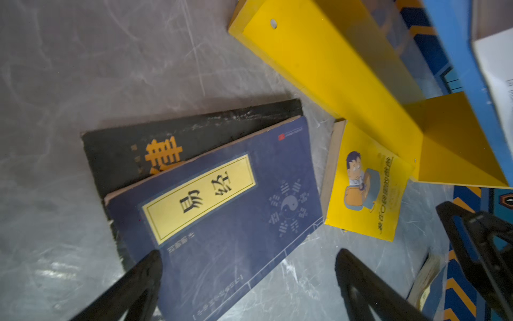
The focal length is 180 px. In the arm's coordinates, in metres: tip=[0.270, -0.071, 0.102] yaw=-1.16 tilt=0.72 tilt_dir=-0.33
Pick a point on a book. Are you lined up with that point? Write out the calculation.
Book: at (225, 213)
Where the gripper would land if it went straight down: (207, 226)
Error right in the image: about 0.016 m
Error up in the image: about 0.008 m
Image right, in the arm's axes = (cos(yaw), sin(yaw)) = (cos(-1.16), sin(-1.16)) = (0.399, -0.917)
Image up, in the arm's axes = (-sin(yaw), cos(yaw)) = (0.917, 0.399)
Move = error right * image right + error up * image up = 0.016 * (0.399, -0.917) + 0.008 * (0.917, 0.399) = (0.014, -0.011) m
Target = tip + move = (0.270, -0.071) + (0.014, -0.011) = (0.284, -0.082) m
Distance to move = sqrt(0.014^2 + (-0.011)^2) = 0.018 m
Lined up (within 0.02 m)? 0.018 < 0.02, so yes
